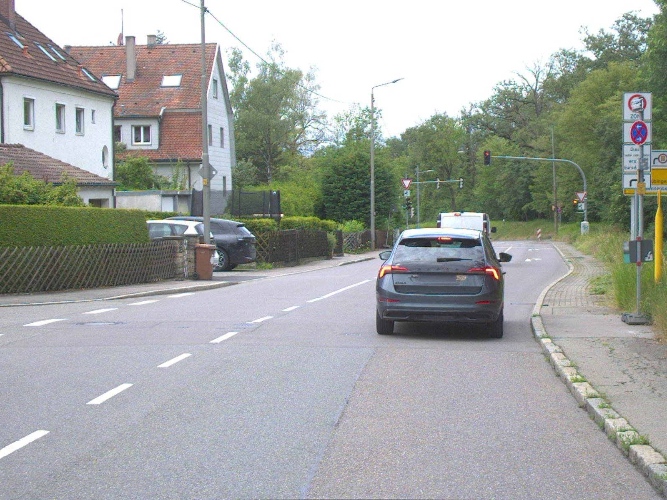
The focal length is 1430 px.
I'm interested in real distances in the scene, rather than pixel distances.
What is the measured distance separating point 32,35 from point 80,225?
29657mm

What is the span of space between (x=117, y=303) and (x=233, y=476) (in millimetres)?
17918

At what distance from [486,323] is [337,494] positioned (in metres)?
10.1

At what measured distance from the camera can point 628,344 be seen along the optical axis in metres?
17.2

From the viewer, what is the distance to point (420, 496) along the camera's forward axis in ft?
26.9

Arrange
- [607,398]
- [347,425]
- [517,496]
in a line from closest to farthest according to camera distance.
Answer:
[517,496] → [347,425] → [607,398]

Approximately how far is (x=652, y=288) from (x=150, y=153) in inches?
2281

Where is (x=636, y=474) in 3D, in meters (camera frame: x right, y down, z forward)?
(1.90, 1.40, 8.93)

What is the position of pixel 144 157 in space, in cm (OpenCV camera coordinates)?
(-979, -478, 7400)

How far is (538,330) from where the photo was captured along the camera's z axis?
20.9 meters

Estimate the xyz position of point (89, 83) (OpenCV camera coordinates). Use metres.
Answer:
(-10.16, -6.92, 59.68)

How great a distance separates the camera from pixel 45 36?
61.1m

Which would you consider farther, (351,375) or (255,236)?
(255,236)

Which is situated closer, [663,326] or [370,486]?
[370,486]

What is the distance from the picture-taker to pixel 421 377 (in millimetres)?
14343

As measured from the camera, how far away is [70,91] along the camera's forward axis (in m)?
57.0

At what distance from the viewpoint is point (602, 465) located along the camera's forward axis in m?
9.30

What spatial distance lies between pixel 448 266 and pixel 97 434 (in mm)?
8581

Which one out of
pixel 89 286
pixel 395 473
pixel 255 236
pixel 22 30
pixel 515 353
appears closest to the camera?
pixel 395 473

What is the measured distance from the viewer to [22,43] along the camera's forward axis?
55457 mm

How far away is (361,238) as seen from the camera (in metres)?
71.2

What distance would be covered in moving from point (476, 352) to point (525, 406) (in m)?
5.08

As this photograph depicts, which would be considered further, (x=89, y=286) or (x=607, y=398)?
(x=89, y=286)
